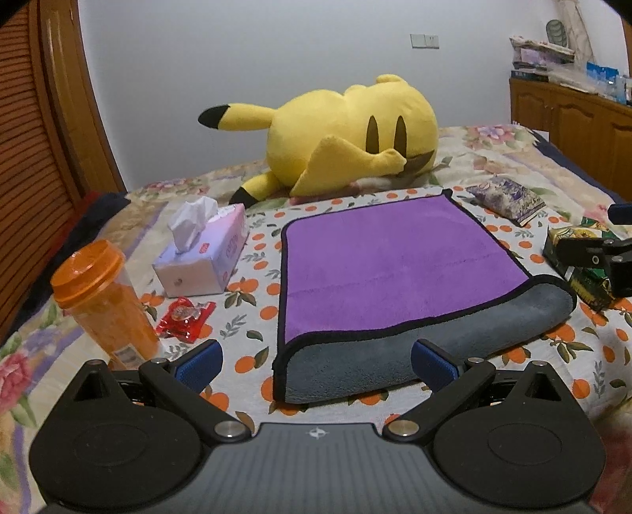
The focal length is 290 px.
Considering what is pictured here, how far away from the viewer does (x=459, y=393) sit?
2.88 inches

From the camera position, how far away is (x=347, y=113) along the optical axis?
0.543 metres

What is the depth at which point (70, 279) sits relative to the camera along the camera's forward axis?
18.0 cm

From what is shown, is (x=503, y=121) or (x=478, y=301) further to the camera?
(x=503, y=121)

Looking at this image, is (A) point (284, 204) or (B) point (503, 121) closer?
(A) point (284, 204)

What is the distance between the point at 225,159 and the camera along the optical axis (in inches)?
61.87

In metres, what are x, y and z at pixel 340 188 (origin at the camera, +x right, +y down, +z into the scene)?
(0.043, -0.169, 0.565)

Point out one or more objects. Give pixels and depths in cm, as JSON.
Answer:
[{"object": "towel", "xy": [395, 269], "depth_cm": 33.8}]

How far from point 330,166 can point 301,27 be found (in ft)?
4.193

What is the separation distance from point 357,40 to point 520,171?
1206mm

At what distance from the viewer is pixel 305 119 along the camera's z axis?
1.738ft

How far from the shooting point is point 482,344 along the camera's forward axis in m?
0.217

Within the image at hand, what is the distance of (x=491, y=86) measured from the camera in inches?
52.02

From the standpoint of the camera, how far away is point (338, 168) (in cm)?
51.6

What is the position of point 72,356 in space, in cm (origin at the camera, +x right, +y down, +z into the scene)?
(-35.7, 12.0, 30.3)

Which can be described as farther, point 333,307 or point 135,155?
point 135,155

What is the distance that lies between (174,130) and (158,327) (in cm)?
157.5

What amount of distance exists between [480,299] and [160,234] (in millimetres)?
611
